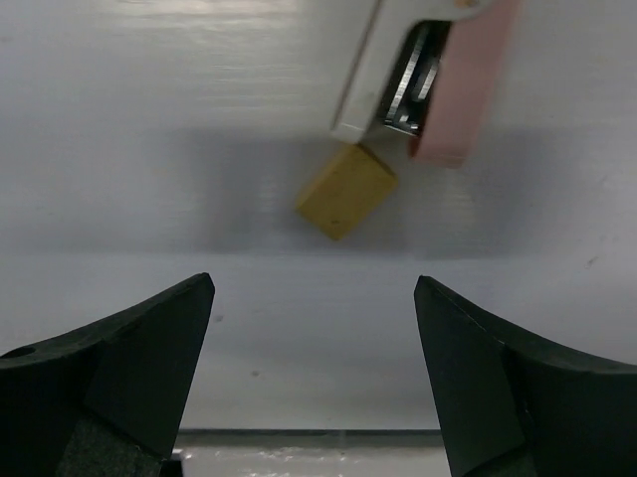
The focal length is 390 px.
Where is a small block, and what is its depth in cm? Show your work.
Pixel: (354, 183)
Endpoints: (314, 225), (377, 158)
Apparent span = sqrt((377 - 314)**2 + (225 - 158)**2) = 92 px
True span ~ 3.4 cm
Depth = focal length * true span / apparent span = 390 * 3.4 / 92 = 14.4 cm
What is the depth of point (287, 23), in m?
0.124
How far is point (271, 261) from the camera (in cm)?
16.8
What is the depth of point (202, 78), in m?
0.133
